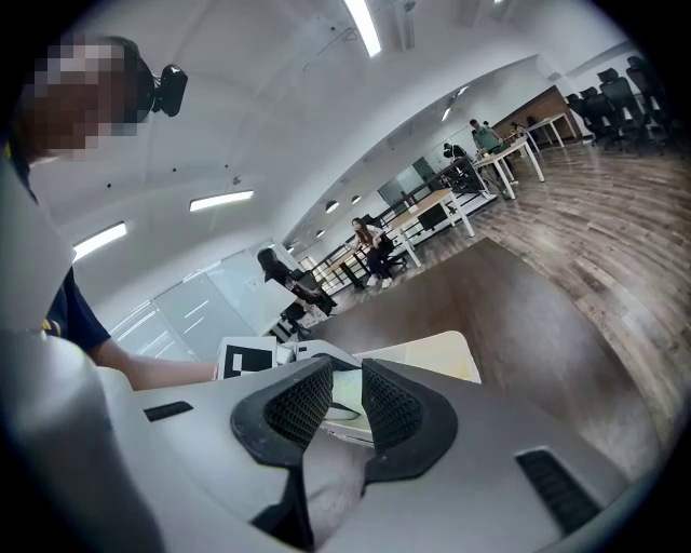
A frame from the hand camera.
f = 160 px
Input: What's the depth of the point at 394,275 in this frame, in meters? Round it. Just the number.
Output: 2.77
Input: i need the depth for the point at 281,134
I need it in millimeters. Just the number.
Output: 2431
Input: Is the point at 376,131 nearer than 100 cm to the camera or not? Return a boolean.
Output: False
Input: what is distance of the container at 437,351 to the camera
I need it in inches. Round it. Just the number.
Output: 7
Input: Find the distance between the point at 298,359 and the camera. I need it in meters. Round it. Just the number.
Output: 0.21
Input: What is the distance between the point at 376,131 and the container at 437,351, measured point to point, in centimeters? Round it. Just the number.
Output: 353
